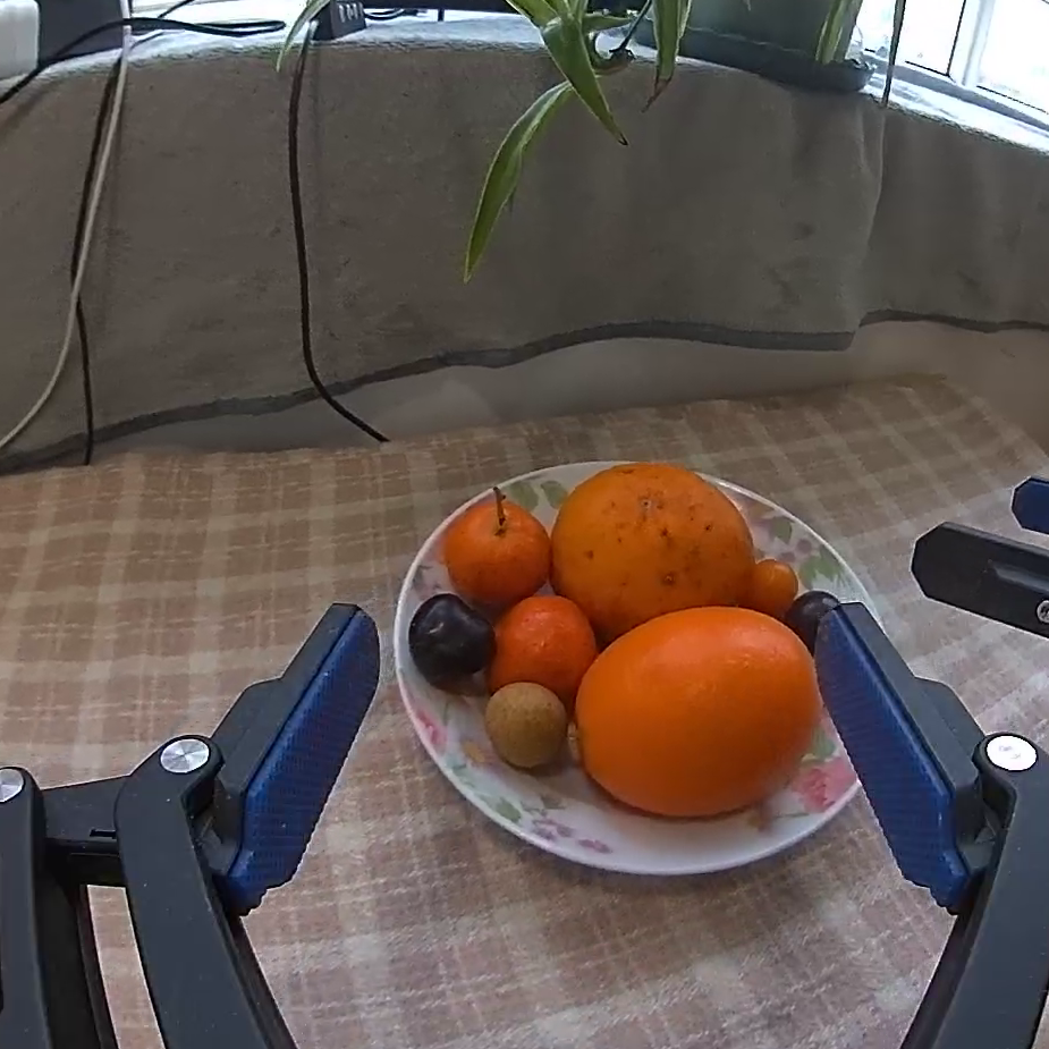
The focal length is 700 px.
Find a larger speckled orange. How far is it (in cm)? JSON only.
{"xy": [652, 548], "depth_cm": 23.2}
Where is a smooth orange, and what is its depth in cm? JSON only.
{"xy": [698, 712], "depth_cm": 17.9}
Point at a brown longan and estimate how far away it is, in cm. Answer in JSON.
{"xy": [527, 726], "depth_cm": 19.0}
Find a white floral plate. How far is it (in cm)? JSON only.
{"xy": [669, 848], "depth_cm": 17.4}
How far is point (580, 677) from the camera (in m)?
0.214
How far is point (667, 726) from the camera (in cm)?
17.9
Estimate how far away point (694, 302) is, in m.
0.381
